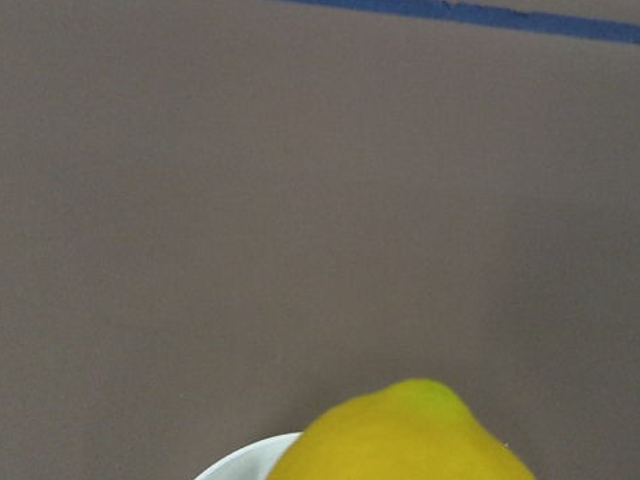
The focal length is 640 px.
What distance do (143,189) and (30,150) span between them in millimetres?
50

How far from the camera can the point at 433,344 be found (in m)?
0.272

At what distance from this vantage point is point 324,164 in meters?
0.277

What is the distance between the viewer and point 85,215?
272mm

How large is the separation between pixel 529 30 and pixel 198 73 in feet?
0.490

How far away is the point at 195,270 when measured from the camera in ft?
0.891

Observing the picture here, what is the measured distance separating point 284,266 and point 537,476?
139mm

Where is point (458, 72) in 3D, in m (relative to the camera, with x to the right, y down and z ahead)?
(0.062, -0.075, 0.283)

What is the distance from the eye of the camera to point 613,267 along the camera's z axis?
278mm

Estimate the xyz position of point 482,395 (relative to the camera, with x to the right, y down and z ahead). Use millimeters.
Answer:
(69, 66, 271)

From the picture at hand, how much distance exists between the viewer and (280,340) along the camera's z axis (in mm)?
270

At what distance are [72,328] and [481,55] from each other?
21.3 centimetres

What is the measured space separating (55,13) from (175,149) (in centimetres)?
7.9

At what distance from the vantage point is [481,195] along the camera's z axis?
0.914 feet

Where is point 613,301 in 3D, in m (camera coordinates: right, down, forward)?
(0.128, 0.027, 0.277)

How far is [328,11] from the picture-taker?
0.283 meters

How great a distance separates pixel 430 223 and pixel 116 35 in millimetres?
159

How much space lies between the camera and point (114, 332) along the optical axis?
0.268 m
